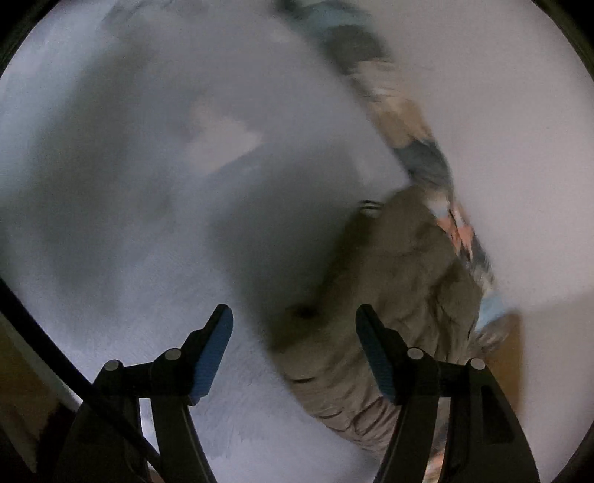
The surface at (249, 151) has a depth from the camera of 25.3 cm.
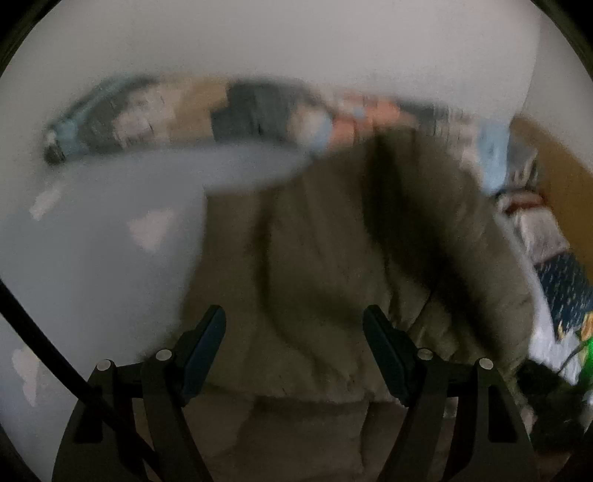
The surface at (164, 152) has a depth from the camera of 43.2 cm.
